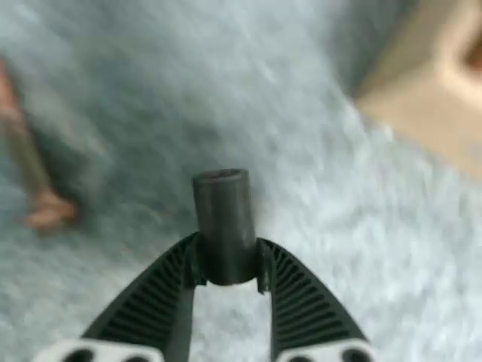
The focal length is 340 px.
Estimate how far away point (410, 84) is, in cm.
9.6
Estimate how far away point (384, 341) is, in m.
0.137
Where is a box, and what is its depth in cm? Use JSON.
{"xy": [422, 90], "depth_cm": 9.5}
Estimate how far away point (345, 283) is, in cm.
13.6
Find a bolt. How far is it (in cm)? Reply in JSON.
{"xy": [29, 177], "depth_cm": 12.6}
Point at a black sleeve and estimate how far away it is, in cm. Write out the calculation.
Location: (222, 219)
Edge pixels: (198, 230), (254, 223)
Size in the image = √((254 - 198)² + (230 - 223)²) = 56 px
True size ≈ 1.8 cm
Depth = focal length · true size / size in the image = 340 · 1.8 / 56 = 10.9 cm
